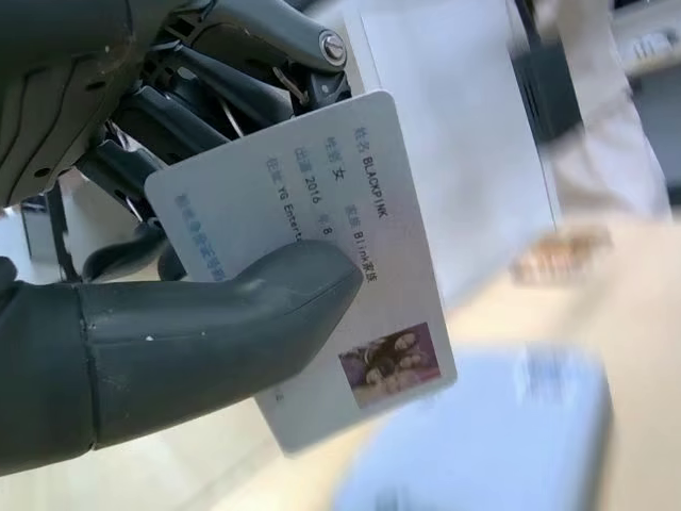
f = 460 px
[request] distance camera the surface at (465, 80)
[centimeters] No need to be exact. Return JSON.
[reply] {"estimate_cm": 38}
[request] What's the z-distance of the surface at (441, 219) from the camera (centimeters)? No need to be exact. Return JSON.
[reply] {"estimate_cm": 37}
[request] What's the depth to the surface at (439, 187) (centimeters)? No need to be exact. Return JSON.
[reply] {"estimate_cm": 37}
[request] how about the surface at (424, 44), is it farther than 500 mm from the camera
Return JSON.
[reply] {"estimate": false}
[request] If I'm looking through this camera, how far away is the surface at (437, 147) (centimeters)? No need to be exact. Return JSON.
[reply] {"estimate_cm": 37}
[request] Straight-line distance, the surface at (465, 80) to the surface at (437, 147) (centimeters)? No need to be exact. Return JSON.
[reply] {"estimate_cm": 6}
